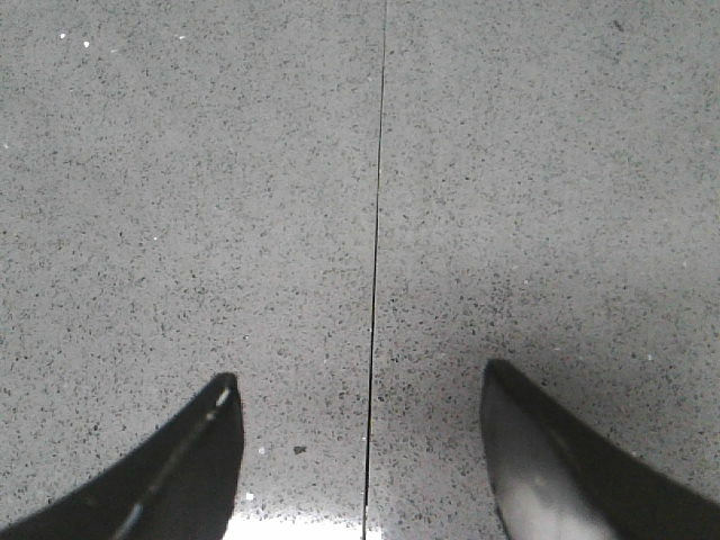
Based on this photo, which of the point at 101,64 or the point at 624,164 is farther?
the point at 101,64

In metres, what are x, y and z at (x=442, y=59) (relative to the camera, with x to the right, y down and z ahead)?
(0.063, -0.145, 0.408)

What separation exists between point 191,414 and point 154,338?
28.1 centimetres

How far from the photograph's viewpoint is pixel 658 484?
0.070 metres

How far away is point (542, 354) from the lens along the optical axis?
13.21 inches

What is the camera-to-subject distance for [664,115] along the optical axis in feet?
1.249

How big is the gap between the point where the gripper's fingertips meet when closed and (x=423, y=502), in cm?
22.8

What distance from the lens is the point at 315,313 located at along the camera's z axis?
0.353 meters

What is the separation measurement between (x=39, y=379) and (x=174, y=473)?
0.329 m

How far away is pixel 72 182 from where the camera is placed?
1.298ft

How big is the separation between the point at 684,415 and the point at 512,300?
4.46 inches

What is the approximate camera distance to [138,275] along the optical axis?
37.0 cm

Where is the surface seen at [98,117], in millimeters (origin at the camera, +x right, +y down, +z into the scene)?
(-190, -103, 411)

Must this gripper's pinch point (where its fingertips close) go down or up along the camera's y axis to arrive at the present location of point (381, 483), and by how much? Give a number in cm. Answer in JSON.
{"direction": "down", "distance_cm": 9.8}

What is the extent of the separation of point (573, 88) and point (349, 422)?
27.5cm

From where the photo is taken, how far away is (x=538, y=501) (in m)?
0.085

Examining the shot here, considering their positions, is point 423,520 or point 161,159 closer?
point 423,520

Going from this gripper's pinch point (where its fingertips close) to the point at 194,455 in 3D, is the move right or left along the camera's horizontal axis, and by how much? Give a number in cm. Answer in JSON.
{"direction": "left", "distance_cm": 2.7}

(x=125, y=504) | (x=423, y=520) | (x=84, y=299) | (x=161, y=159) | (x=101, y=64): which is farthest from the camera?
(x=101, y=64)

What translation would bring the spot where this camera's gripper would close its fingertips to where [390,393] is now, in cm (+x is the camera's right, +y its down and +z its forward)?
(1.8, 5.0, 21.8)

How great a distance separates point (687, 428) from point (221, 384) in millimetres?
309

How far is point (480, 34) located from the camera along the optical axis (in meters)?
0.412

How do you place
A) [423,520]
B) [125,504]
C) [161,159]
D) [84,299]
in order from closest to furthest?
1. [125,504]
2. [423,520]
3. [84,299]
4. [161,159]

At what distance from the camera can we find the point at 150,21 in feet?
1.433

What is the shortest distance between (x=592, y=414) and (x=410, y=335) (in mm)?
113

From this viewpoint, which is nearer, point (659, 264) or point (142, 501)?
point (142, 501)

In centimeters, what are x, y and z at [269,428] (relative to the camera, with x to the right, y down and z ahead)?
(-5.2, 10.2, 33.3)
